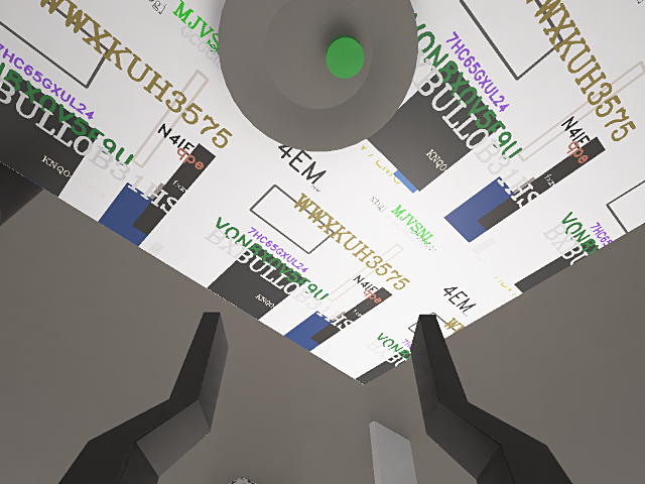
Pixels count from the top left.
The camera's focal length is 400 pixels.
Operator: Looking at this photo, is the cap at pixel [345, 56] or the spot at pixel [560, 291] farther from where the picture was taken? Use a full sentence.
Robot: Of the cap at pixel [345, 56] and the spot at pixel [560, 291], the one with the larger depth is the spot at pixel [560, 291].
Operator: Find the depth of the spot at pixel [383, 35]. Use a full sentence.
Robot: The spot at pixel [383, 35] lies at roughly 13.1 inches from the camera.
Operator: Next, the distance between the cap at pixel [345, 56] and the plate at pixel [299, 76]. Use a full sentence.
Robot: In the real scene, the cap at pixel [345, 56] and the plate at pixel [299, 76] are separated by 1.8 inches, point to point.
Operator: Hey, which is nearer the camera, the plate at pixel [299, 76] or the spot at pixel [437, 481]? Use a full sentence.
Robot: Between the spot at pixel [437, 481] and the plate at pixel [299, 76], the nearer to the camera turns out to be the plate at pixel [299, 76].
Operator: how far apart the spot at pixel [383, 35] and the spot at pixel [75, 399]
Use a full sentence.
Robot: distance from the spot at pixel [383, 35] to the spot at pixel [75, 399] is roughly 77.7 inches
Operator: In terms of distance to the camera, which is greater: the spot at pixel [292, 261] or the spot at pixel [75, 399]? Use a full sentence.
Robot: Of the spot at pixel [292, 261] and the spot at pixel [75, 399], the one farther from the camera is the spot at pixel [75, 399].
